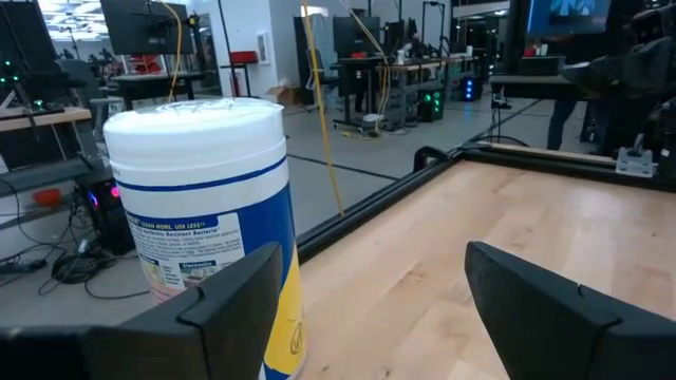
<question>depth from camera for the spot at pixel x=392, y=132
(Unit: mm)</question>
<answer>around 4084mm</answer>
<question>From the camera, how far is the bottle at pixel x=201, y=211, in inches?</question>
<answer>around 7.3in</answer>
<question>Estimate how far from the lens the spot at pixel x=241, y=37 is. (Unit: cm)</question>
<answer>around 449.9cm</answer>
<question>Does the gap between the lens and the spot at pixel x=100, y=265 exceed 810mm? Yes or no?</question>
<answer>yes</answer>
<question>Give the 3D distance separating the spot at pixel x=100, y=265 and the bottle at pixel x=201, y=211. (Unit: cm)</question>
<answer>around 214.7cm</answer>
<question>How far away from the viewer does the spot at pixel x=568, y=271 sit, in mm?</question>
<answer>around 375mm</answer>
